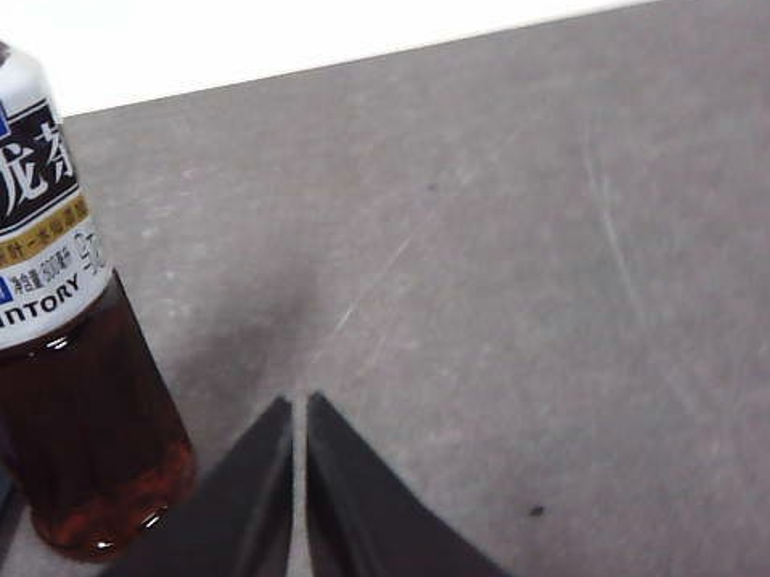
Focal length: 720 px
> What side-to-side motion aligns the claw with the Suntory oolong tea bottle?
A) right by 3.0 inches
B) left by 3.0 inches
B
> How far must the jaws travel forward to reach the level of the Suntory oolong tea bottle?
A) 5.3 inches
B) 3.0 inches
B
